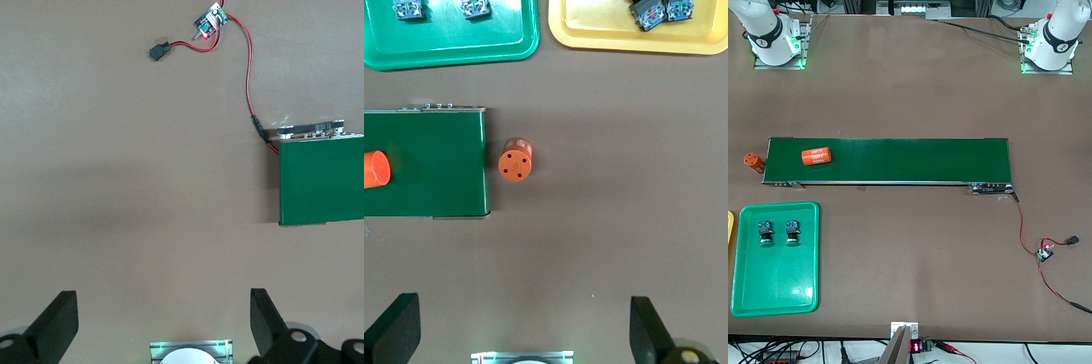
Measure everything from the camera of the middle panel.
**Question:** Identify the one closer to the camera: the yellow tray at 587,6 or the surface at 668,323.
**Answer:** yellow tray at 587,6

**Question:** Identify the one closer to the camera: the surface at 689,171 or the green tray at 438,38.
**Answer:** green tray at 438,38

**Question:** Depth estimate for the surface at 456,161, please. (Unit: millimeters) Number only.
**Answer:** 498

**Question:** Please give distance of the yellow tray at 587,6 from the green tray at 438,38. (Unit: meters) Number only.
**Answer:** 0.214

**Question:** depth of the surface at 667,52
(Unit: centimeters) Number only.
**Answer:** 51.6

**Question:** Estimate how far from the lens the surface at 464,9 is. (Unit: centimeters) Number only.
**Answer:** 47.0

